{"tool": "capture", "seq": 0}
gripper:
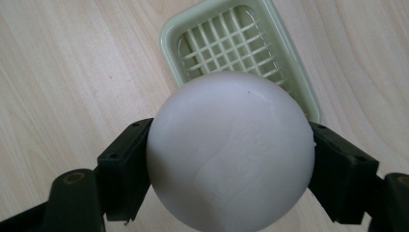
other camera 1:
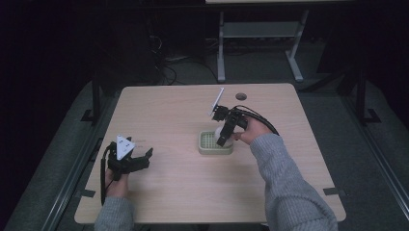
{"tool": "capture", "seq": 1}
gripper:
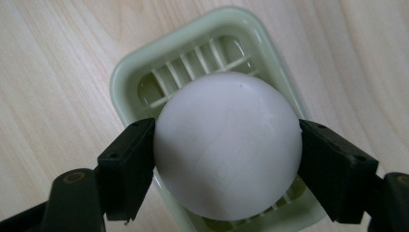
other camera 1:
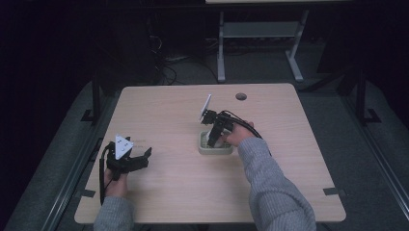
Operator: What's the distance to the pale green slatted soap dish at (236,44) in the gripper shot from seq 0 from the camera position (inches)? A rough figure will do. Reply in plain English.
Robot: The camera is separated from the pale green slatted soap dish at (236,44) in the gripper shot from seq 0 by 6 inches.
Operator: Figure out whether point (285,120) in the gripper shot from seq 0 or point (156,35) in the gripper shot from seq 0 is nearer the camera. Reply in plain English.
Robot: Point (156,35) in the gripper shot from seq 0 and point (285,120) in the gripper shot from seq 0 differ in depth, and the closer of them is point (285,120) in the gripper shot from seq 0.
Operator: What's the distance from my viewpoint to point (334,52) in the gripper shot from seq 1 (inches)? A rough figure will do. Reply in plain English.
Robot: Seen from the camera, point (334,52) in the gripper shot from seq 1 lies at a depth of 5 inches.
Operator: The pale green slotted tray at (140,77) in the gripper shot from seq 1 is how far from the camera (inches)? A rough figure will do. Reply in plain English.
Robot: The camera sees the pale green slotted tray at (140,77) in the gripper shot from seq 1 at a depth of 5 inches.
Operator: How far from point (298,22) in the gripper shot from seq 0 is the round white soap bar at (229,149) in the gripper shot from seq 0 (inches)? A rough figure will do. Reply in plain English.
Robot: The estimated distance from point (298,22) in the gripper shot from seq 0 to the round white soap bar at (229,149) in the gripper shot from seq 0 is 6 inches.
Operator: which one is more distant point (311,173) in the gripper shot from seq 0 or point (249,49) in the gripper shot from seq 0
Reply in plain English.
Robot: Measured from the camera, the farther of point (311,173) in the gripper shot from seq 0 and point (249,49) in the gripper shot from seq 0 is point (249,49) in the gripper shot from seq 0.
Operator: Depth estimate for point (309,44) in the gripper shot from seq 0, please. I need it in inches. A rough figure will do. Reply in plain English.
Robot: The camera sees point (309,44) in the gripper shot from seq 0 at a depth of 7 inches.
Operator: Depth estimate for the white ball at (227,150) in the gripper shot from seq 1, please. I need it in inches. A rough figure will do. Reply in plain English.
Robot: The camera is separated from the white ball at (227,150) in the gripper shot from seq 1 by 3 inches.
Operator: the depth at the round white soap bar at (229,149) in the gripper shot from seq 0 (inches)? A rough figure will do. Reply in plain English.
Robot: Measured from the camera, the round white soap bar at (229,149) in the gripper shot from seq 0 is 3 inches away.
